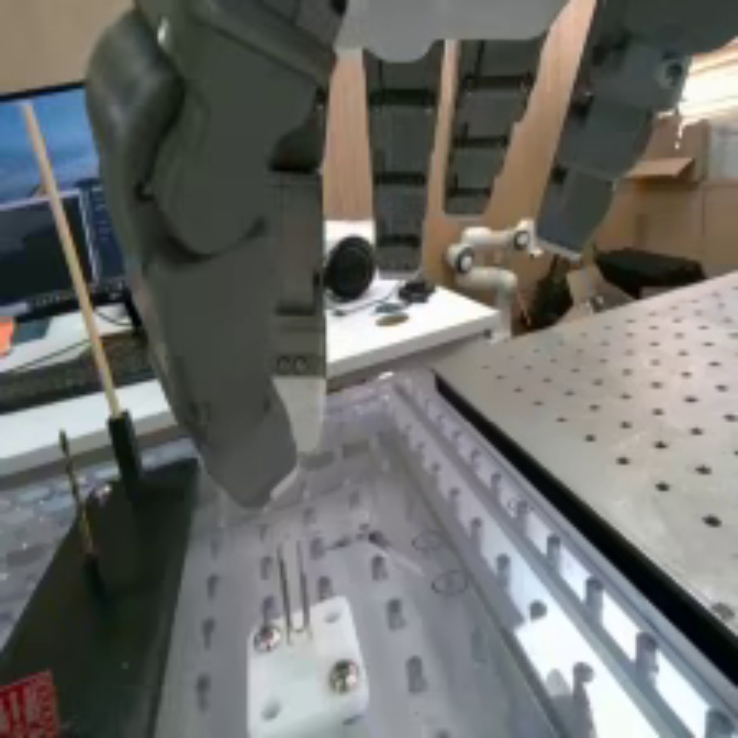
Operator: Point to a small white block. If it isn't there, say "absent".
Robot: (308,680)
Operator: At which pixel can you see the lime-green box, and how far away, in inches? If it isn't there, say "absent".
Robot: absent
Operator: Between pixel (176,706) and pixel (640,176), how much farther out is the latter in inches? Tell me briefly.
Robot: Seen from the camera, pixel (640,176) lies further off than pixel (176,706) by about 95.7 inches.
